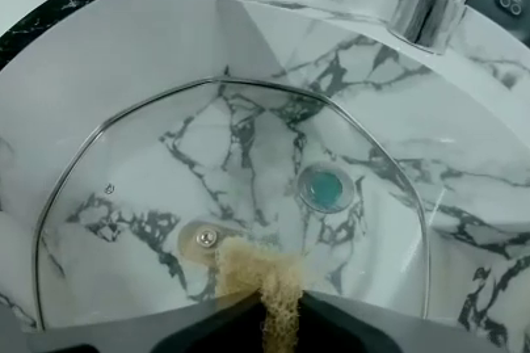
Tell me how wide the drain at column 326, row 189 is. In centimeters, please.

5.8 centimeters or so.

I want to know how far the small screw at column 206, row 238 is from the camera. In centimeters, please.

About 13.5 centimeters.

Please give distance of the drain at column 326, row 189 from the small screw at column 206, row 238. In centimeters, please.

Looks like 12.2 centimeters.

